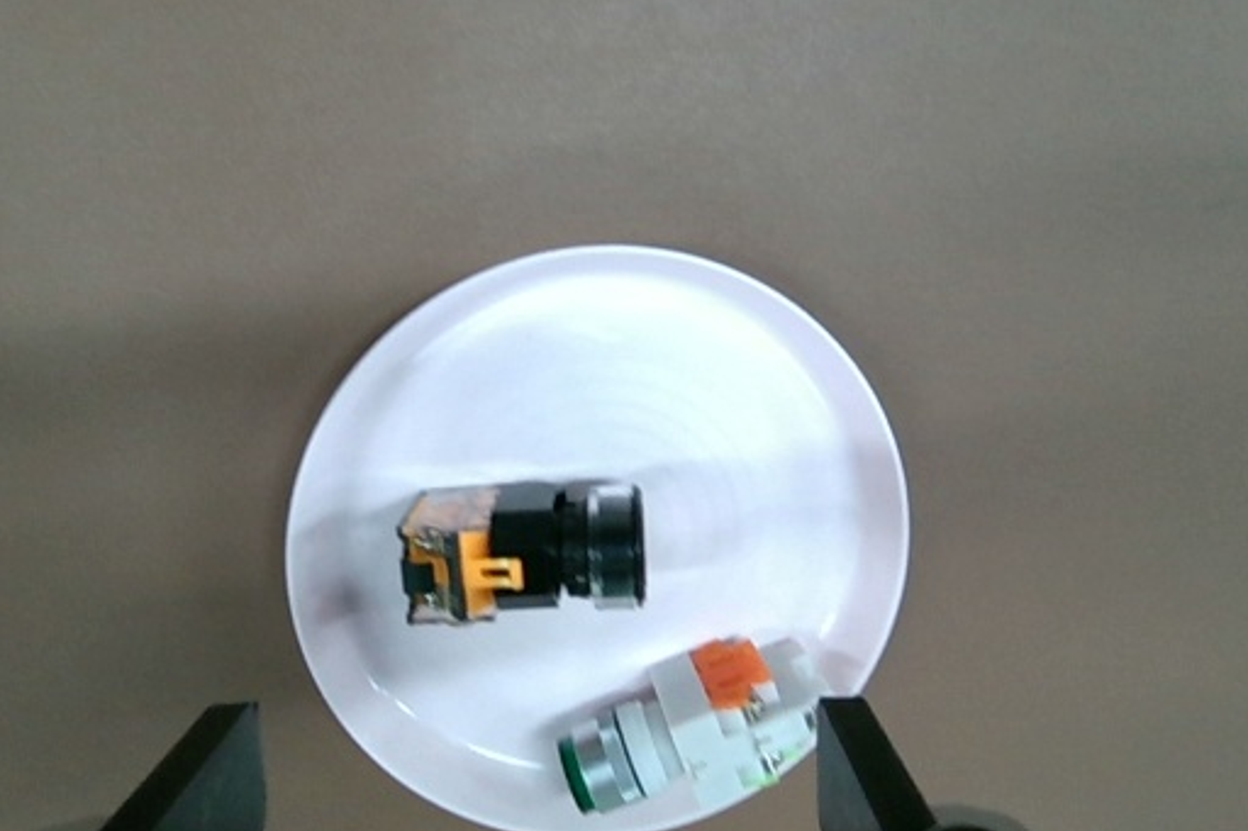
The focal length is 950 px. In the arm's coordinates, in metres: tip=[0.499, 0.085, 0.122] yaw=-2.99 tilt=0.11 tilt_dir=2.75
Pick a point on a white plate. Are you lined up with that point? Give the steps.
White plate: at (652, 369)
Where the gripper would land: (524, 543)
Error right in the picture ≈ 0.039 m
Error up in the picture ≈ 0.040 m
Picture right, in the arm's axes = (cos(yaw), sin(yaw)) = (cos(-2.99), sin(-2.99)) = (-0.989, -0.151)
Picture up, in the arm's axes = (-sin(yaw), cos(yaw)) = (0.151, -0.989)
Move = error right × picture right + error up × picture up = 0.039 × (-0.989, -0.151) + 0.040 × (0.151, -0.989) = (-0.033, -0.045) m
Target = tip + move = (0.499, 0.085) + (-0.033, -0.045) = (0.466, 0.040) m
Length of the move = √((-0.033)² + (-0.045)²) = 0.056 m
Lined up (within 0.02 m)? 0.056 ≥ 0.02, so no
